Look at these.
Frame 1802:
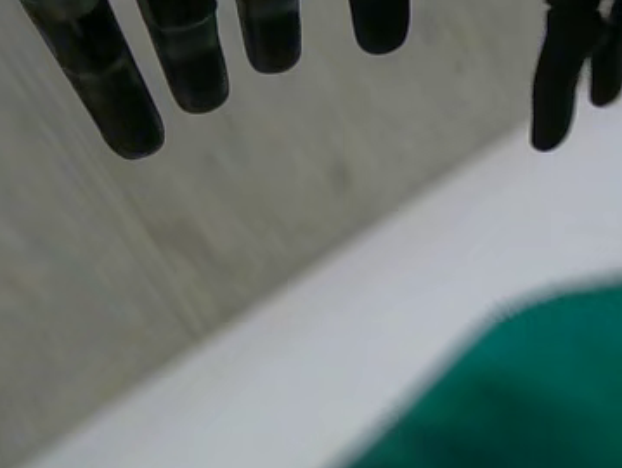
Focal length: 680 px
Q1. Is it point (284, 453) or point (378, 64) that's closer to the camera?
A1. point (284, 453)

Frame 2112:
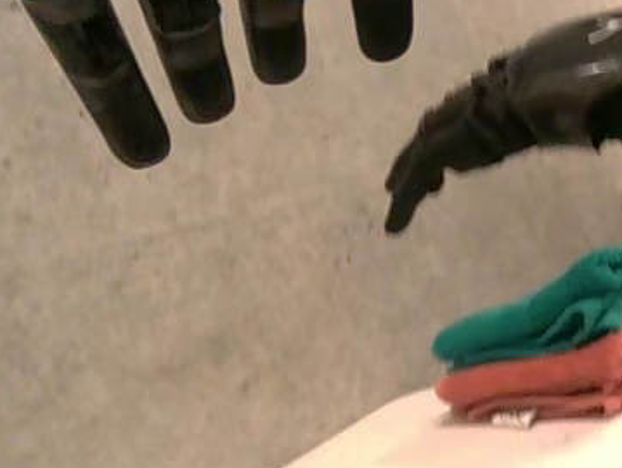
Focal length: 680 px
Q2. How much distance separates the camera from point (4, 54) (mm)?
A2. 741 mm

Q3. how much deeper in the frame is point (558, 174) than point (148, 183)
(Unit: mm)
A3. 630 mm

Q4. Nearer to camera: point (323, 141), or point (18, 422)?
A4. point (18, 422)

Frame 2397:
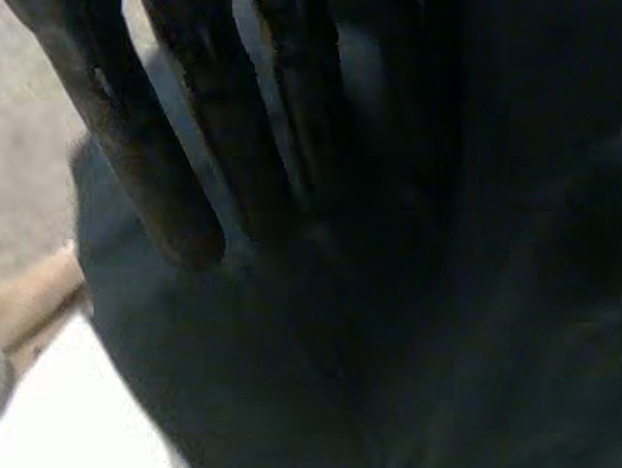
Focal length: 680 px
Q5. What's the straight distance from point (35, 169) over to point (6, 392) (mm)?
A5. 368 mm

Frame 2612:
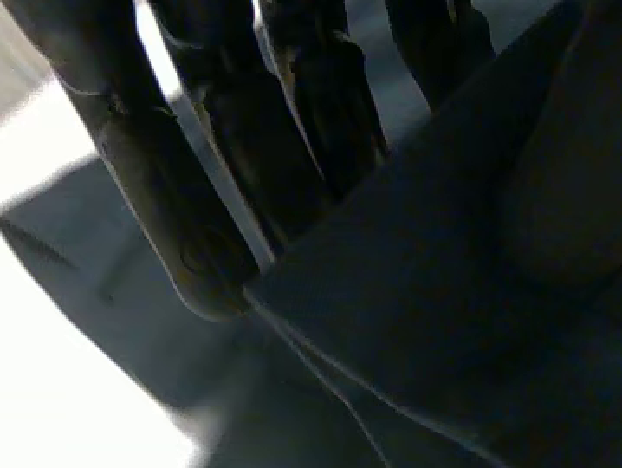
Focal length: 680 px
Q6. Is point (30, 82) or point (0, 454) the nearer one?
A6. point (0, 454)

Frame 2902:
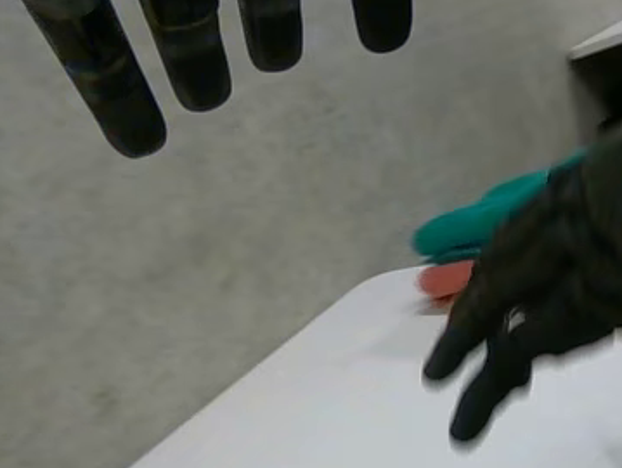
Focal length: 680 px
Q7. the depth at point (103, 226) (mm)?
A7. 746 mm

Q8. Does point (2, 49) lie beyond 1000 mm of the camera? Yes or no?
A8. no

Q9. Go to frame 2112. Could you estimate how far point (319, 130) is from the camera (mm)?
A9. 996 mm

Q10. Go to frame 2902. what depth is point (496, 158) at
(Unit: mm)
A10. 1351 mm

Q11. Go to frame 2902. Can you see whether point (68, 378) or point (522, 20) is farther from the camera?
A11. point (522, 20)

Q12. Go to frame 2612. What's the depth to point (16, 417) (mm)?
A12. 325 mm

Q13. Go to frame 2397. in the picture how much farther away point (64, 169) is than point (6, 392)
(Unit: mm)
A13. 334 mm

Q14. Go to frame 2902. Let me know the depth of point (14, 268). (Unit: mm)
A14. 677 mm

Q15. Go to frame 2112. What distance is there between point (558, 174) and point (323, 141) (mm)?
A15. 671 mm

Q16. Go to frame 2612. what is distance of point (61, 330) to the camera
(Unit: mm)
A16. 358 mm

